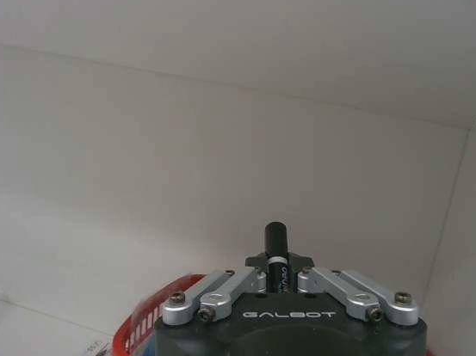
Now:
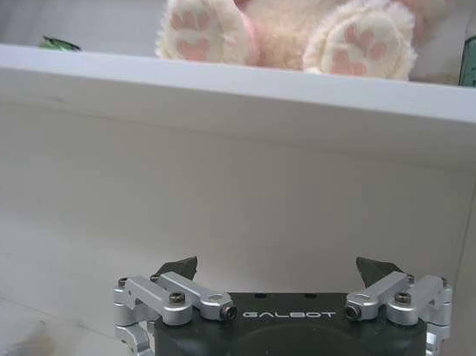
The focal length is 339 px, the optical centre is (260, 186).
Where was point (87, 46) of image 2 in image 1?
out of view
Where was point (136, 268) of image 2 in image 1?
[71, 233]
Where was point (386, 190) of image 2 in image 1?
[364, 147]
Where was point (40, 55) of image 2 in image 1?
out of view
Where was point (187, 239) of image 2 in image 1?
[132, 200]
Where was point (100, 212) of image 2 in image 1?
[26, 167]
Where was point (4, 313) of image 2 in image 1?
out of view
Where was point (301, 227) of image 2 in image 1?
[266, 188]
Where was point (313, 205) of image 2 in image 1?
[281, 163]
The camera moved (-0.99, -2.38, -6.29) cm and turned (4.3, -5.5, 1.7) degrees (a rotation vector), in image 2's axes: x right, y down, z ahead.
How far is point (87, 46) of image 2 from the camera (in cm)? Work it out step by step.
In image 1: out of view, so can't triangulate
Depth ≈ 51.8 cm
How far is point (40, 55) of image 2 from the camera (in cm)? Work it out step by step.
In image 1: out of view, so can't triangulate
Depth ≈ 24.7 cm
